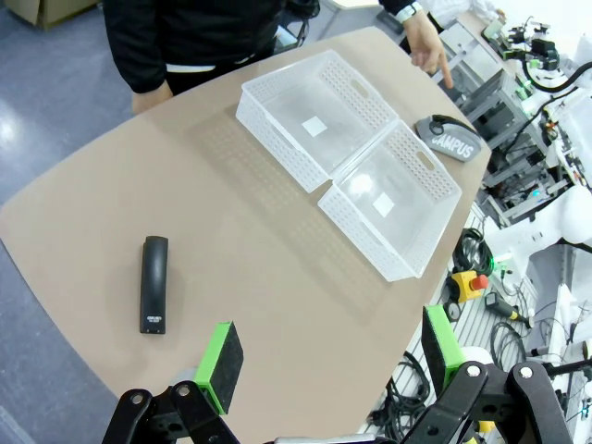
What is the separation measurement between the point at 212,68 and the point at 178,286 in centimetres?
48.7

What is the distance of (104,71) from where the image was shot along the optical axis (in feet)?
4.948

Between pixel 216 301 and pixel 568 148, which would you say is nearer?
pixel 216 301

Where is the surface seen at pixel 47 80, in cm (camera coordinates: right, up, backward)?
(-135.3, 79.9, -133.3)

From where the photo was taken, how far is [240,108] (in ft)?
1.788

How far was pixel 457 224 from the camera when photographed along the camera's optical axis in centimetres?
75.0

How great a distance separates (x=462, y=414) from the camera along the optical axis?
6.8cm

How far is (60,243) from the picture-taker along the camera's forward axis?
0.364 metres

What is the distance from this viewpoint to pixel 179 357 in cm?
38.6

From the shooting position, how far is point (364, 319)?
53.1cm

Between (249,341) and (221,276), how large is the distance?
3.87 inches

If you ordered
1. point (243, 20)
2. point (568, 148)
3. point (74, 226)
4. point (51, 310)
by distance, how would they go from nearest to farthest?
point (51, 310) < point (74, 226) < point (243, 20) < point (568, 148)

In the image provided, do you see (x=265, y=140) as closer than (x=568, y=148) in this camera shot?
Yes

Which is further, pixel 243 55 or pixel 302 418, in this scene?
pixel 243 55

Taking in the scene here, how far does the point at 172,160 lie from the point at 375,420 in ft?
2.019

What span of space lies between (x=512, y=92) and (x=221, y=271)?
6.887 ft

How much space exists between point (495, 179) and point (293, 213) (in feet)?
7.594

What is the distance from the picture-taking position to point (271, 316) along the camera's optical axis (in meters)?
0.463

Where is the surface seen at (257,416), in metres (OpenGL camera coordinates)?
(-0.052, -0.254, -0.398)

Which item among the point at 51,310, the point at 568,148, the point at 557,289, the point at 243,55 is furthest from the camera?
the point at 557,289

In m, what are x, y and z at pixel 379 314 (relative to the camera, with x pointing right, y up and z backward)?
(0.142, -0.148, -0.548)

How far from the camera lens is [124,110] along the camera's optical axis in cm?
149.0

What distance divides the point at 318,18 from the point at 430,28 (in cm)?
217.7
